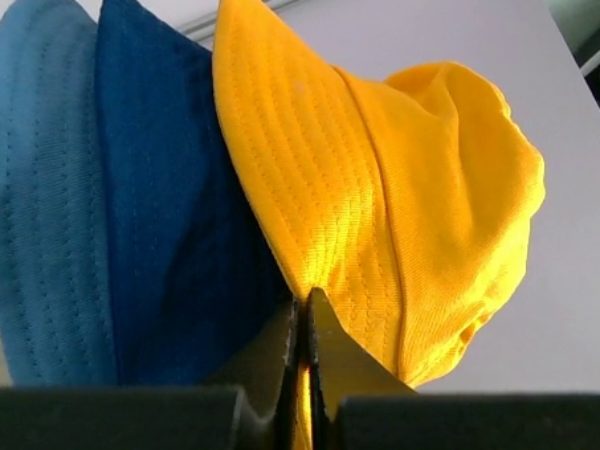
Question: Give me the range from the camera to pixel (494, 257). Roughly is fine. Answer in a sentence.
Answer: I'd say 0.17 m.

Question: Give a pixel on a yellow hat, and its distance along the optical axis in m. Write None for anything that's not in the picture.
Answer: (409, 180), 0.16 m

Question: Can the camera see the navy hat right now? Yes or no?
Answer: Yes

Question: Locate the light blue hat with one point. Write None for anything that's not in the picture.
Answer: (40, 180)

